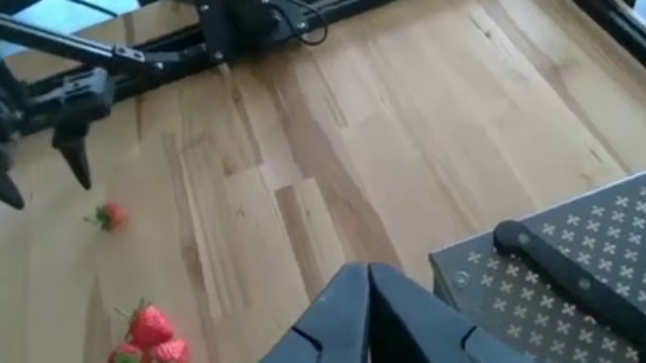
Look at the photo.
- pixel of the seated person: No seated person in this image
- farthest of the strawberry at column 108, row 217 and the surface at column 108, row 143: The surface at column 108, row 143
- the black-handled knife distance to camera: 26.7 cm
